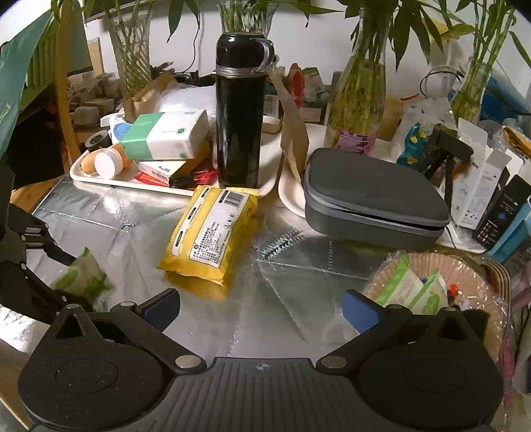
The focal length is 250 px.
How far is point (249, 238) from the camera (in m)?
0.34
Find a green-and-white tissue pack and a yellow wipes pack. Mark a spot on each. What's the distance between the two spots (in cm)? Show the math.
Green-and-white tissue pack: at (176, 135), depth ≈ 33.8 cm
Yellow wipes pack: at (205, 237), depth ≈ 27.8 cm
Gap in the image plane ≈ 16.3 cm
Depth gap = 33.8 - 27.8 = 6.0 cm
Distance = √(gap in the image plane² + depth gap²) = √(16.3² + 6.0²) = 17.4 cm
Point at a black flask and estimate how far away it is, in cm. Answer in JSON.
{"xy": [244, 56], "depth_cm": 22.5}
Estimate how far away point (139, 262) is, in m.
0.30
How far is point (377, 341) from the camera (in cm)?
6.1
